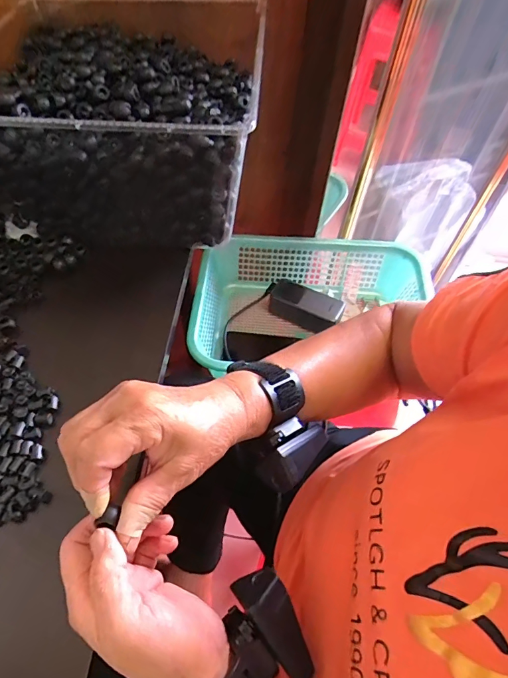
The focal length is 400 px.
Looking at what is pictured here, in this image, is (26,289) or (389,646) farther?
(26,289)

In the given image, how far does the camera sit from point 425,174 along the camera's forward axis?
1.607 metres

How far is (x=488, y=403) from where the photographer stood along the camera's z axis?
0.242 meters

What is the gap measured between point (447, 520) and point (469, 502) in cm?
1.5

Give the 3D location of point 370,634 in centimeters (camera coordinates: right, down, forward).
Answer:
(6.3, 16.3, 21.1)

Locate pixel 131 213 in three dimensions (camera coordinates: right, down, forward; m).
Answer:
(-0.132, -0.127, 0.434)

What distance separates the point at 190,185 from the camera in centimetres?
40.5

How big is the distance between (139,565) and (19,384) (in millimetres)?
197

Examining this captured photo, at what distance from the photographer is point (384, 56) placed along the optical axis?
1.702 m

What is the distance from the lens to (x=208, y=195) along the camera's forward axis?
0.418 meters

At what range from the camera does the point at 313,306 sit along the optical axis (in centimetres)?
74.9

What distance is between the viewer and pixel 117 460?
214mm

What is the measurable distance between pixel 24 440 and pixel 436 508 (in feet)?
1.007

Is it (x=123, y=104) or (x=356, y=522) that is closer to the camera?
(x=356, y=522)

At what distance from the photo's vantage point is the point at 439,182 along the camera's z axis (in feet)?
5.455

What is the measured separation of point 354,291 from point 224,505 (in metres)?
0.487

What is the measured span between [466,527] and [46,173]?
0.458 m

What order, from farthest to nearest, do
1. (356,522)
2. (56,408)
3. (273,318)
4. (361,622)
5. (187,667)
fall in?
1. (273,318)
2. (56,408)
3. (356,522)
4. (361,622)
5. (187,667)

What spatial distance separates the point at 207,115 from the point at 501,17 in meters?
0.625

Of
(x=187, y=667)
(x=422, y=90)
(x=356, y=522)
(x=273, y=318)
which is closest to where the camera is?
(x=187, y=667)

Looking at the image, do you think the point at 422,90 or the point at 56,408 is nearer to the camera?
the point at 56,408

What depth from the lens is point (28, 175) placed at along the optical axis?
1.353 feet

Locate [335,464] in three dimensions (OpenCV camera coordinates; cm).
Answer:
(8.0, 13.2, 41.1)
